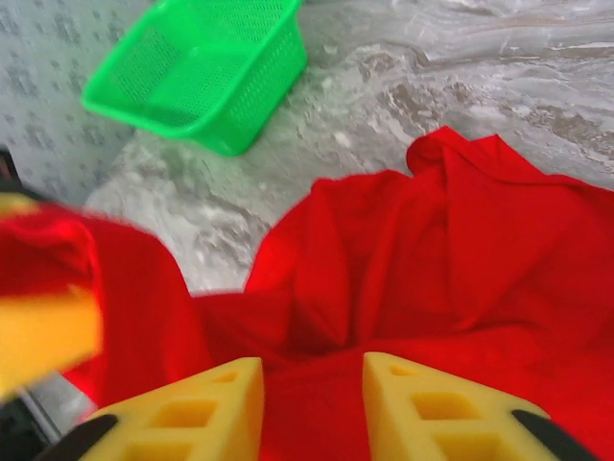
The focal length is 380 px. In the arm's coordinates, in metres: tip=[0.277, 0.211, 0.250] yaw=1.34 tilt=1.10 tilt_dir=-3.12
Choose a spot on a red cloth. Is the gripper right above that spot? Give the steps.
Red cloth: at (467, 268)
Spot straight below the gripper: (455, 442)
Offset right in the picture: about 0.040 m
Offset up in the picture: about 0.101 m
Picture right, in the arm's axes = (cos(yaw), sin(yaw)) = (cos(1.34), sin(1.34)) = (0.229, 0.973)
Picture up, in the arm's axes = (-sin(yaw), cos(yaw)) = (-0.973, 0.229)
Move = offset right * picture right + offset up * picture up = 0.040 * (0.229, 0.973) + 0.101 * (-0.973, 0.229) = (-0.089, 0.062) m
Goal = tip + move = (0.277, 0.211) + (-0.089, 0.062) = (0.188, 0.273) m
Length of the move = sqrt((-0.089)^2 + 0.062^2) = 0.108 m
Lined up (within 0.02 m)? 0.108 >= 0.02, so no
